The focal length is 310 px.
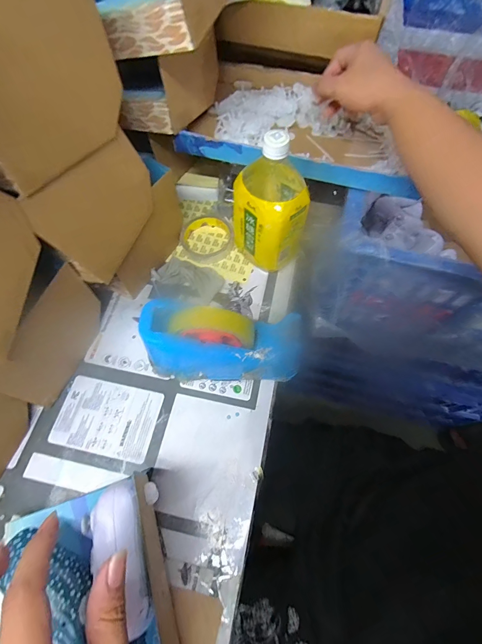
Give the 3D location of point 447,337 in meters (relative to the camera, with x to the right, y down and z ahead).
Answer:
(0.382, 0.028, 0.577)

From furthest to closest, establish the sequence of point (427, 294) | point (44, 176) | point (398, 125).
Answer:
1. point (427, 294)
2. point (398, 125)
3. point (44, 176)

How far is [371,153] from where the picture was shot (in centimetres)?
48.2

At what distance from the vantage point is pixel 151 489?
303mm

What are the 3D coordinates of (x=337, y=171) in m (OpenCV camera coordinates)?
(0.133, -0.208, 0.430)

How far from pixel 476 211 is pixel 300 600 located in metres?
0.56

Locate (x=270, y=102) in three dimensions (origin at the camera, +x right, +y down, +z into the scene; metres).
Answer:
(0.047, -0.353, 0.502)

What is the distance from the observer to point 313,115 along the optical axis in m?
0.50

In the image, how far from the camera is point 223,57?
51.4 centimetres

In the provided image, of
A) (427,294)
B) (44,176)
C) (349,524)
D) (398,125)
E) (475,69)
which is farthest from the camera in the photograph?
(475,69)

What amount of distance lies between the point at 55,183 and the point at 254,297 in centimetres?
29.1

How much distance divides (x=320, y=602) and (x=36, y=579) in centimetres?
40.5

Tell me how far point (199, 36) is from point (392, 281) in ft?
1.25

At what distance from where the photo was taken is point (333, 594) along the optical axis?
39.3 cm

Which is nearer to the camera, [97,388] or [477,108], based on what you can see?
[97,388]

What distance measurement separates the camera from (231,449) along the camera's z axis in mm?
395

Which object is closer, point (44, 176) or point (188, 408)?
point (44, 176)

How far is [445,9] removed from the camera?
758 millimetres

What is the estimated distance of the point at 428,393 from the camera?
78.8 centimetres

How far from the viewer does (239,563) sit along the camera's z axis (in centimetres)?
34.9

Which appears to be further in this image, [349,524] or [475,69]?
[475,69]

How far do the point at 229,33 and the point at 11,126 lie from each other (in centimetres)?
41.1

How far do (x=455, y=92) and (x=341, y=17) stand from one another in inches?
28.28
